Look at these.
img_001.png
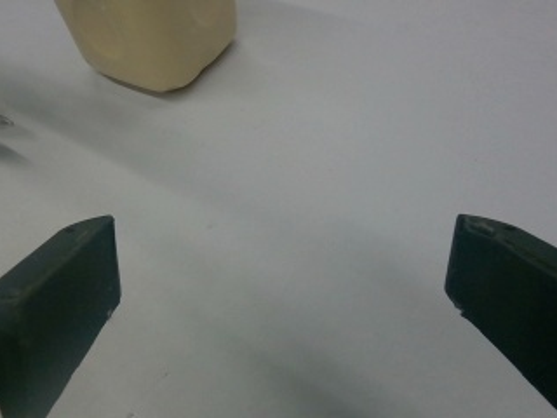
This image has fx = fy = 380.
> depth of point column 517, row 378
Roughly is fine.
0.14m
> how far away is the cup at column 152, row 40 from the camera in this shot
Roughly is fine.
0.19m
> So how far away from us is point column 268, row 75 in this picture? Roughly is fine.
0.23m
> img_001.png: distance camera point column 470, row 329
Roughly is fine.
0.14m
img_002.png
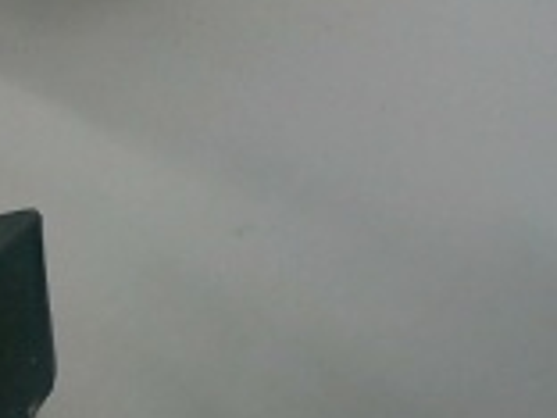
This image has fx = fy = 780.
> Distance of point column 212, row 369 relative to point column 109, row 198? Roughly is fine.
0.05m
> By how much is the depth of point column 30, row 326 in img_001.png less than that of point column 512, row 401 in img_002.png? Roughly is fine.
0.09m
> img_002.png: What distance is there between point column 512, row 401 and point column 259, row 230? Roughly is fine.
0.06m
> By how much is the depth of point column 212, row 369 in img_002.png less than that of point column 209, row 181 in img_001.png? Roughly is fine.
0.03m
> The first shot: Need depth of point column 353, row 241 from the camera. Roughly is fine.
0.17m
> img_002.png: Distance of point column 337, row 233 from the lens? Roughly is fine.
0.17m
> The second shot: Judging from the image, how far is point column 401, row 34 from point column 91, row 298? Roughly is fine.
0.10m
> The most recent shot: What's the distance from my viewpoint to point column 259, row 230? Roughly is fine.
0.17m
